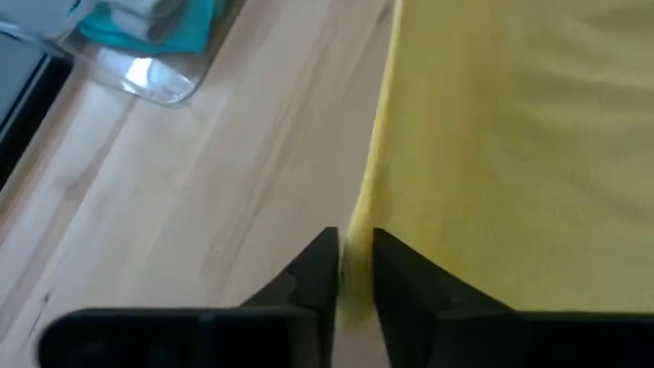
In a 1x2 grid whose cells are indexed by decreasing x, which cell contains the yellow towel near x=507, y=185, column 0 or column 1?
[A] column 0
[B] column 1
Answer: [A] column 0
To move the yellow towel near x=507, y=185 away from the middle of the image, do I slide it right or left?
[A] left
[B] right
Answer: [B] right
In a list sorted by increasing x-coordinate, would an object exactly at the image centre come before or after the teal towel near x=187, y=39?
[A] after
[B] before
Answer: [A] after
